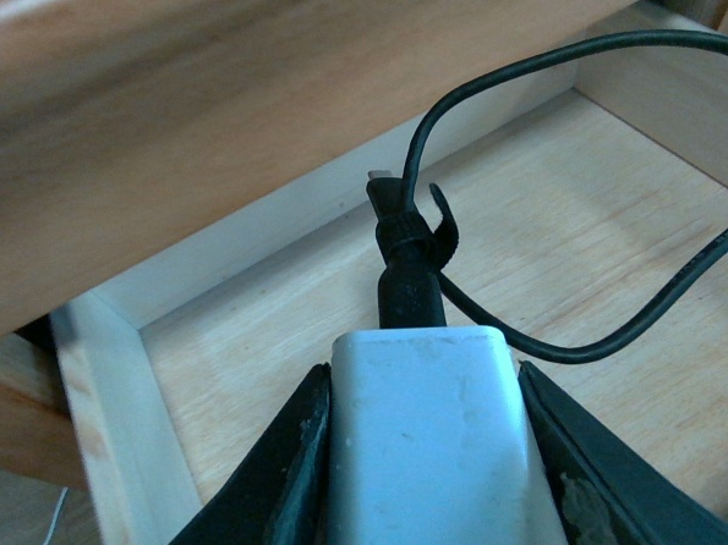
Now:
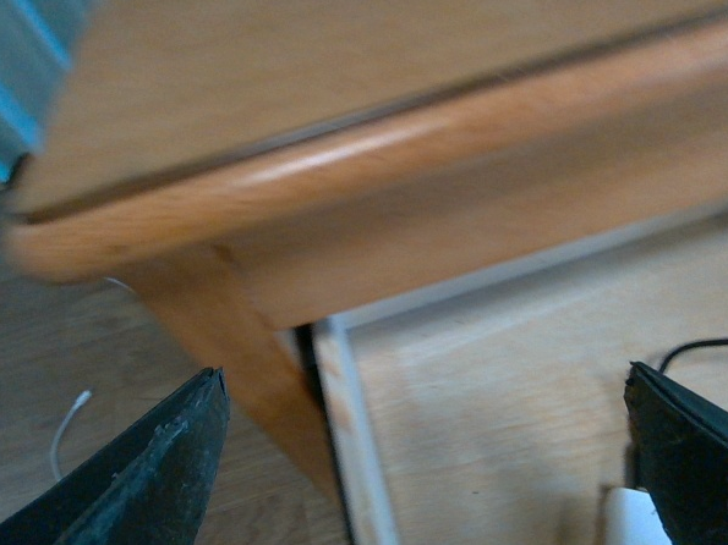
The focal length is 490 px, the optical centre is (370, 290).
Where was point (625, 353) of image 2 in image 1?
hidden
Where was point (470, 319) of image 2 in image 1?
[275, 285]
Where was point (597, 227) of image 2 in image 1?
[337, 150]
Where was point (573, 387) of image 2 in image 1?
hidden
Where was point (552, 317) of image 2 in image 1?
[360, 262]
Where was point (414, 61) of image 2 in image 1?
out of view
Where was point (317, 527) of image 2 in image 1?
hidden
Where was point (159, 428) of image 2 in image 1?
on the gripper
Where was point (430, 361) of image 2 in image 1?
[236, 341]
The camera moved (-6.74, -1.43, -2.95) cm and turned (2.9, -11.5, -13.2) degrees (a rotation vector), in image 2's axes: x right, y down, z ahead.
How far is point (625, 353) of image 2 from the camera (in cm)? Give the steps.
Same point in image 1: hidden, so can't triangulate
Estimated depth: about 31.1 cm
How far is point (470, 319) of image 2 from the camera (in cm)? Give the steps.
Same point in image 1: (275, 285)
Lens distortion: small
Corrected for the turn = (275, 285) rotated by (-2.9, 11.5, 13.2) degrees = (374, 300)
Disparity in x = 374 - 470 = -96 px
Pixels from centre = 374 - 370 = 4 px
Depth = (focal length * move right - pixels from centre * move ahead) / disparity = (490 * (-6.74) - 4 * (-2.95)) / (-96) = (-3302.6 - (-11.8)) / (-96) = -3290.8 / (-96) = 34.3 cm
